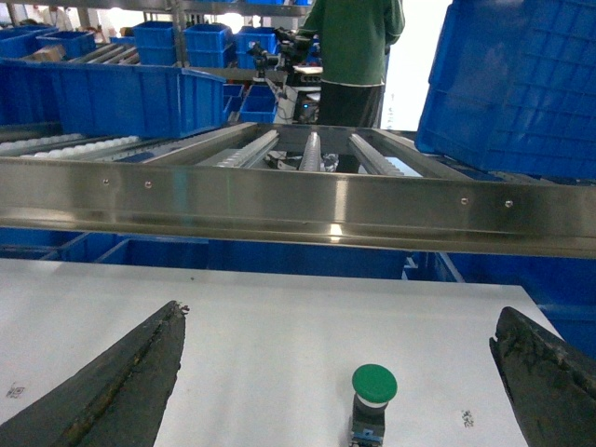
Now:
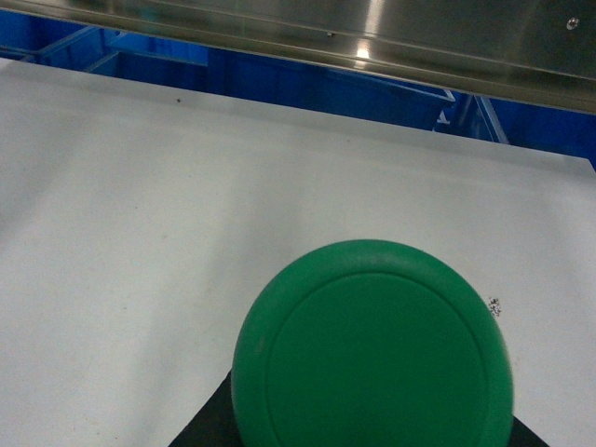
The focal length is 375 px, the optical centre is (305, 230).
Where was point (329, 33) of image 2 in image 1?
[303, 222]
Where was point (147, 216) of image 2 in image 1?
hidden
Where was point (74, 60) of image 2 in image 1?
[90, 250]
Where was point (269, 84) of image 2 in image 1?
[260, 255]
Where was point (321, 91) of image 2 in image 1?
[304, 256]
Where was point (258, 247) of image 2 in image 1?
[265, 389]
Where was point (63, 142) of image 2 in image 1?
[103, 321]
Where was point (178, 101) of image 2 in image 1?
[192, 279]
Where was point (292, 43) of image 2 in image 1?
[278, 231]
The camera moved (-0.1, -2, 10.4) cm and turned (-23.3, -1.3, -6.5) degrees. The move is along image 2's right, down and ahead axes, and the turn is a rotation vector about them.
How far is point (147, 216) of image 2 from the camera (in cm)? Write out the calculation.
In image 1: hidden, so can't triangulate
Depth ~ 33.2 cm
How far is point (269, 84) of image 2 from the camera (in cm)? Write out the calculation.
In image 1: (260, 255)
Lens distortion: small
Without the rotation = (260, 255) rotated by (23.3, 1.3, 6.5) degrees = (273, 93)
Parallax in y = 93 - 84 = 9 px, too small to triangulate
Depth ~ 69.9 cm
